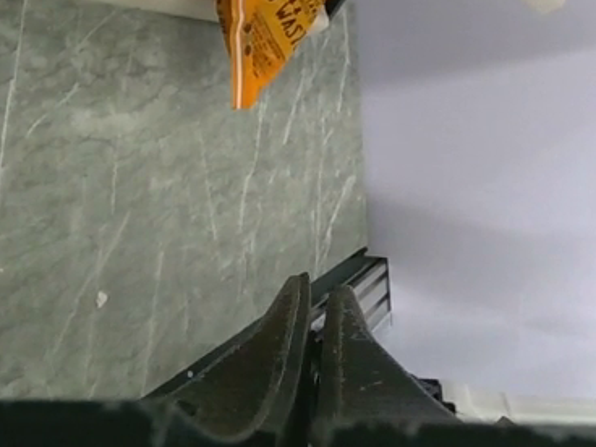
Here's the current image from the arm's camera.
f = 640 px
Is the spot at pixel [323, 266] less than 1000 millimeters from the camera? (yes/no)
yes
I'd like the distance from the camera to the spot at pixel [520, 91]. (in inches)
26.9 inches
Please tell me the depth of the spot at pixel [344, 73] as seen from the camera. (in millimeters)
680 millimeters
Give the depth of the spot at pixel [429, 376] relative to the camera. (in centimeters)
82.1 centimeters
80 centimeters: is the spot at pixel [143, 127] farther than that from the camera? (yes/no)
no
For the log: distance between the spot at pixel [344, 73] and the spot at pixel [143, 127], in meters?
0.331 meters
